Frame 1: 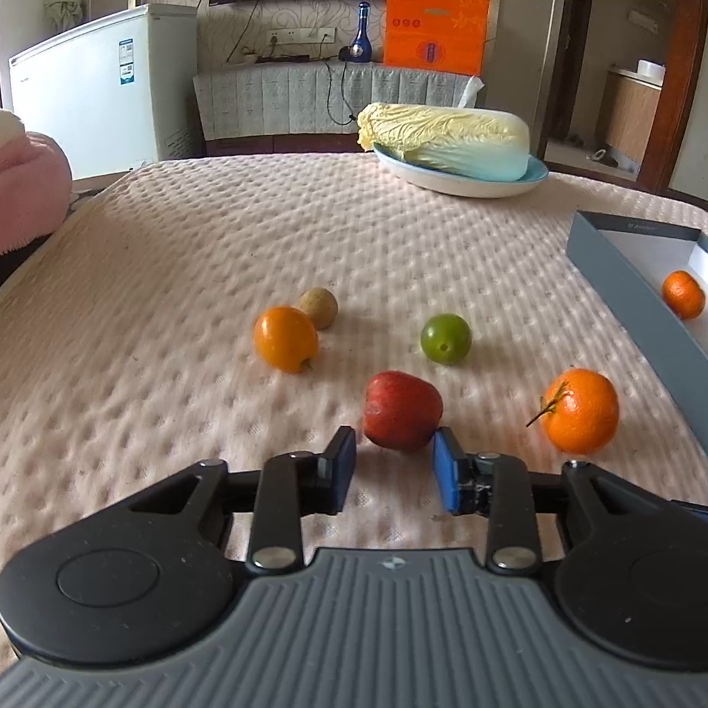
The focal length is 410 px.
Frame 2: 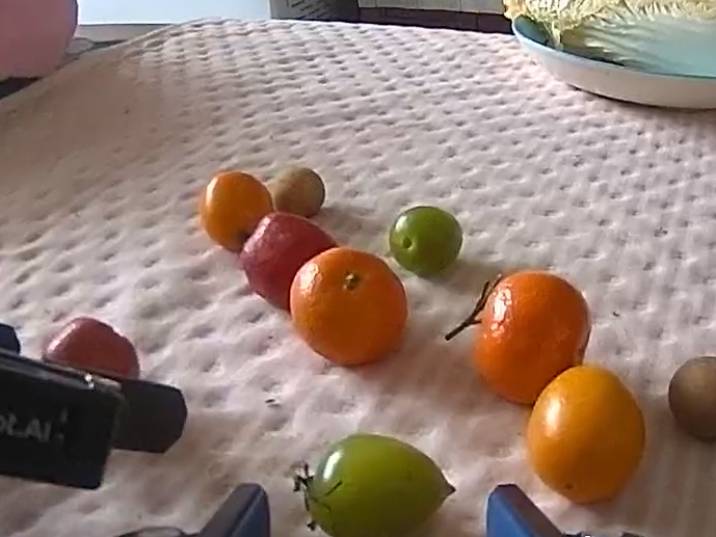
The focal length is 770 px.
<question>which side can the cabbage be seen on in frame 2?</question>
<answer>Right.</answer>
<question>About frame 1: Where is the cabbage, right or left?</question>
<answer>Right.</answer>
